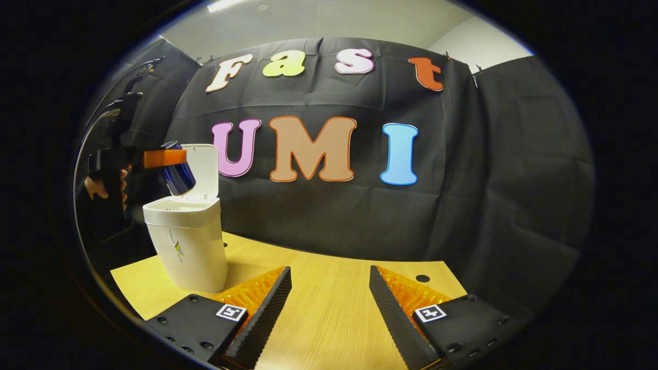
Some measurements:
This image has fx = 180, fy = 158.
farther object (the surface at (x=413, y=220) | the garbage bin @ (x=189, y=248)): The surface at (x=413, y=220)
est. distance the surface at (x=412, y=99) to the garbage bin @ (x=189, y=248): 96.0 cm
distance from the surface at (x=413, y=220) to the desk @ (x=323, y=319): 54.4 cm
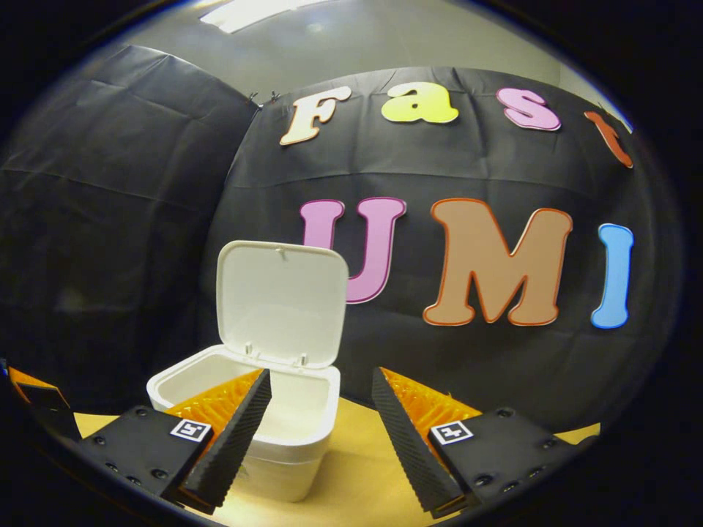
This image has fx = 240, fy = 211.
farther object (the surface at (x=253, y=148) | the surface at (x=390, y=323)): The surface at (x=253, y=148)
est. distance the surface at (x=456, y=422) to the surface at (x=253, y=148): 97.1 cm
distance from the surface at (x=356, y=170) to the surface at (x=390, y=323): 44.7 cm
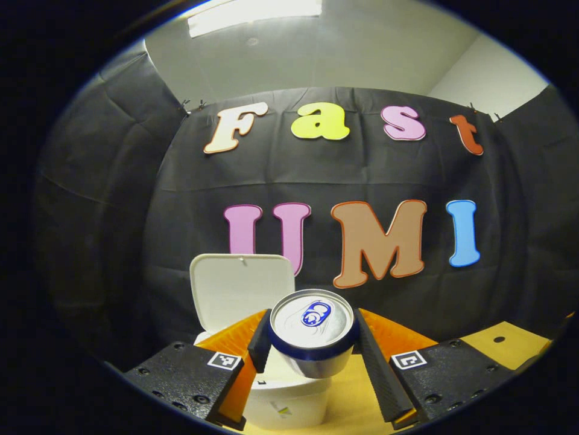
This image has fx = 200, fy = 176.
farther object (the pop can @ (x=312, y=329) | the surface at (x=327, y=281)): The surface at (x=327, y=281)
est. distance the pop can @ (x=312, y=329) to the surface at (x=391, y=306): 57.2 cm
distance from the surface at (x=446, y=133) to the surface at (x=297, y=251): 80.1 cm
